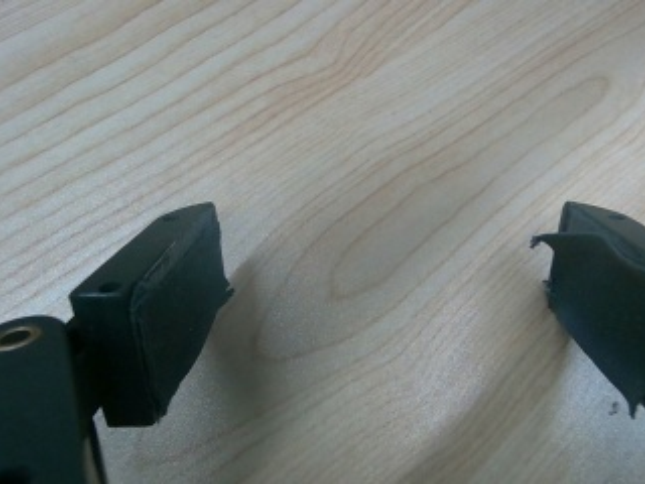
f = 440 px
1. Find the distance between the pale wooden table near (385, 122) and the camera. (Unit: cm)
12 centimeters.
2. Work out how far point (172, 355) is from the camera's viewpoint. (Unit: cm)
7 centimeters.
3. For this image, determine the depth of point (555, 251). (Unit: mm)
87 millimeters.
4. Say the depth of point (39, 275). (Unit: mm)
111 millimeters.
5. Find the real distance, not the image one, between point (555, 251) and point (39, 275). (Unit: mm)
119 millimeters.
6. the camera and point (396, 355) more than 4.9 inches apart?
No.
